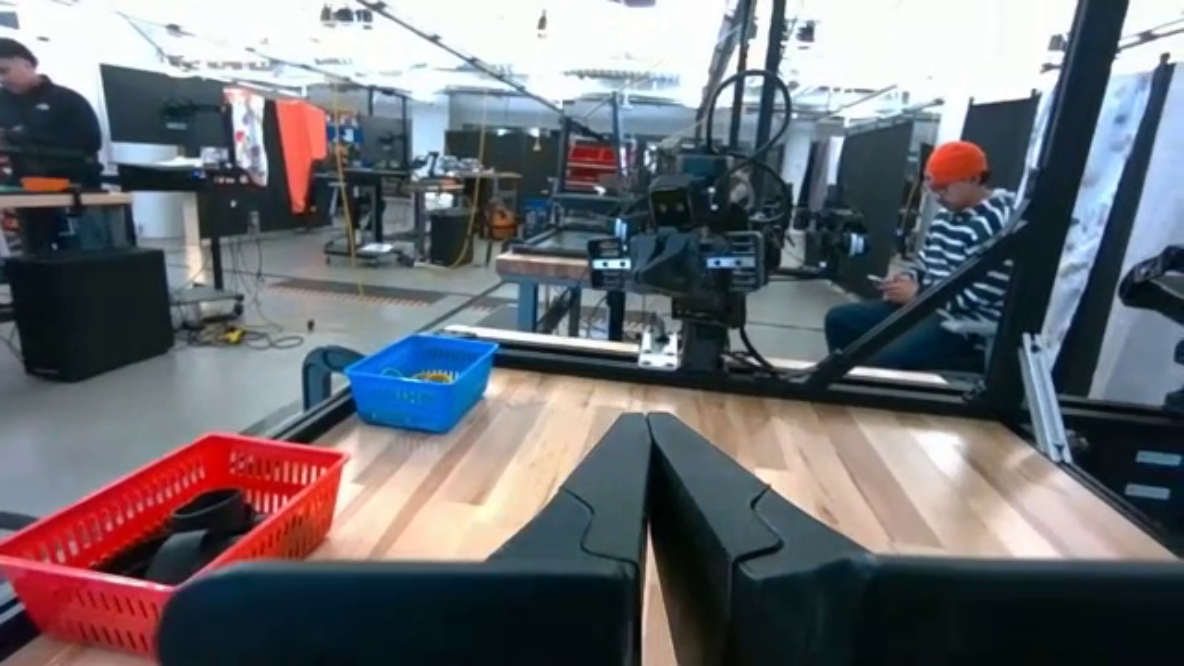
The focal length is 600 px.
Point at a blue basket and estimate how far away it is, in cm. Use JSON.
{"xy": [400, 400], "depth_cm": 57.5}
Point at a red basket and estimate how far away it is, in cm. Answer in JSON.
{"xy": [93, 607], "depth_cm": 28.6}
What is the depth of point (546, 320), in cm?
243.7
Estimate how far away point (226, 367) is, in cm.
313.2
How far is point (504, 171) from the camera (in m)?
4.952
